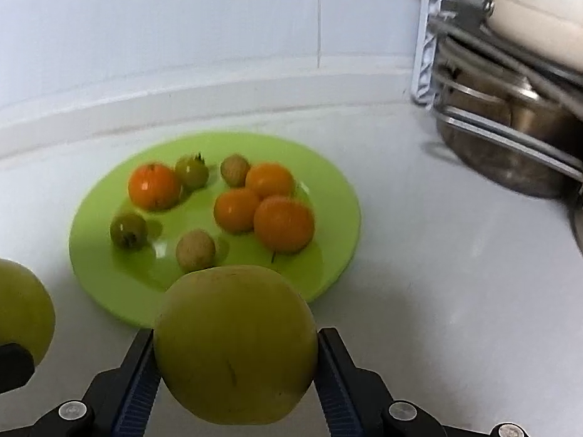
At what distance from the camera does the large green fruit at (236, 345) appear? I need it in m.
0.093 m, roughly.
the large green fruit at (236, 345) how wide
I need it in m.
Best guess: 0.045 m.
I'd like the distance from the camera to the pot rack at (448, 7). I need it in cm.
Estimated at 33.2 cm.
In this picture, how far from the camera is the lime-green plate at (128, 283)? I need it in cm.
Estimated at 25.0 cm.
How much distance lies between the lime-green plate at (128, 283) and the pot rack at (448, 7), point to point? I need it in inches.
approx 17.0 in
